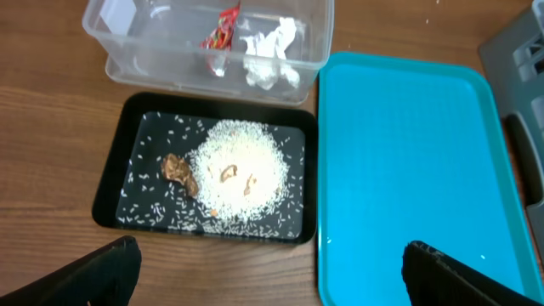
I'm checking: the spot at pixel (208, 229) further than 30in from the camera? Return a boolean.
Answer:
False
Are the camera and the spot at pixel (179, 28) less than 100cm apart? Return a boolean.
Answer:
True
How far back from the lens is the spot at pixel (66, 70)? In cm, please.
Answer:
43cm.
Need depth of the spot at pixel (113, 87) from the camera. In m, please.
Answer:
0.42m.
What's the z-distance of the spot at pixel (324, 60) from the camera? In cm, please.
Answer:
35cm.
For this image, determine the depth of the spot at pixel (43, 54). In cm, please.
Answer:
43cm.
